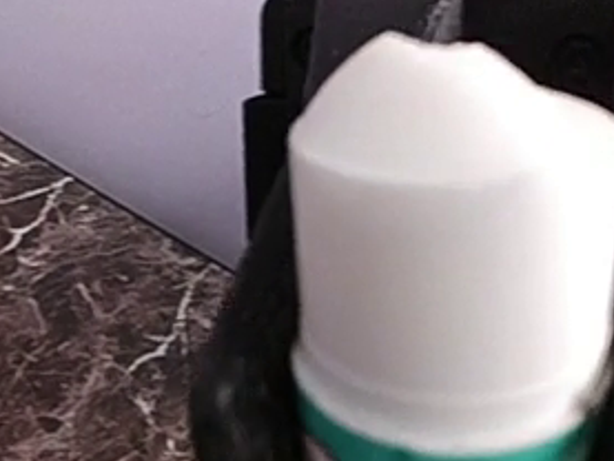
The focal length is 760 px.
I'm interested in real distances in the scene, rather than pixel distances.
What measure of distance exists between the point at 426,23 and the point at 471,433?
67 millimetres

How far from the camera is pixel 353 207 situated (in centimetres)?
4.1

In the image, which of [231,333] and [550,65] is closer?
[231,333]

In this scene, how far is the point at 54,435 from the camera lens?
1.557 feet

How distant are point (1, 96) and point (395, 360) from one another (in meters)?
0.890

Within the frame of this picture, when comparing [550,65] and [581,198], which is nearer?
[581,198]

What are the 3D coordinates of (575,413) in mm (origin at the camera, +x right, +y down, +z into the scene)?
(16, 11, 44)

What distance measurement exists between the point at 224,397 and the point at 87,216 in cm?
69.5

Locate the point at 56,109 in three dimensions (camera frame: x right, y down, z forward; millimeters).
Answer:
(-282, -137, 821)

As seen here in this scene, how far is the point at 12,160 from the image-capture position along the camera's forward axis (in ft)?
2.398

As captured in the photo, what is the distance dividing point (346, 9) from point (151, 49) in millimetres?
708

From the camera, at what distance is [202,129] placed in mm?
782

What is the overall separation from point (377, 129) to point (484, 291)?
0.034 ft

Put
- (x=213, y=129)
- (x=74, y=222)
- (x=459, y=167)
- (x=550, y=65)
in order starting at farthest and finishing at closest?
(x=213, y=129) → (x=74, y=222) → (x=550, y=65) → (x=459, y=167)

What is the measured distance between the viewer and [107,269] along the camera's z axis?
0.656 meters

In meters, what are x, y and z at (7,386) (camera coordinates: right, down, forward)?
(-0.208, 0.101, 0.491)

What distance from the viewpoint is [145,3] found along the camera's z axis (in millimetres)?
753

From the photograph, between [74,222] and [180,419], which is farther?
[74,222]

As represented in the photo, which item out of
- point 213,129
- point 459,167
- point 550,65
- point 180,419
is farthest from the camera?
point 213,129

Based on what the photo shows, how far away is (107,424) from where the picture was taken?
506mm

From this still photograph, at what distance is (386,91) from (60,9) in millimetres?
822

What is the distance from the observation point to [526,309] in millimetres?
40

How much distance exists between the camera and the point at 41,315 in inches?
22.33
